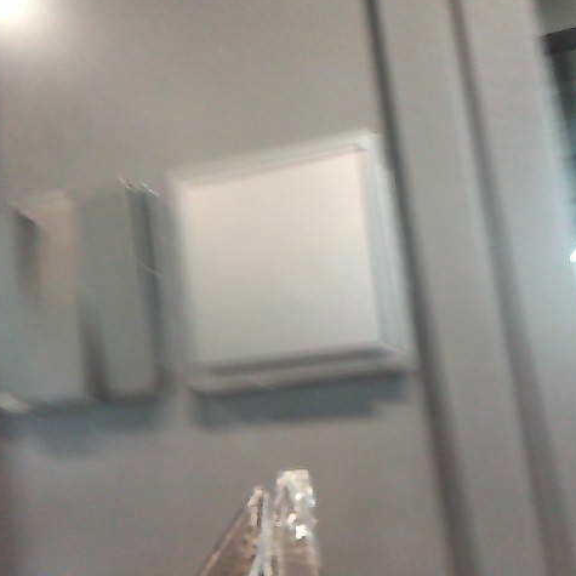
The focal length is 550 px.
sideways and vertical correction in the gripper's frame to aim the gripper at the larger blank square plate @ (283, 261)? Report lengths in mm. left: 10 mm; down: 23 mm
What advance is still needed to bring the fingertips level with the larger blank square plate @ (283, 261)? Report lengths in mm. around 125 mm
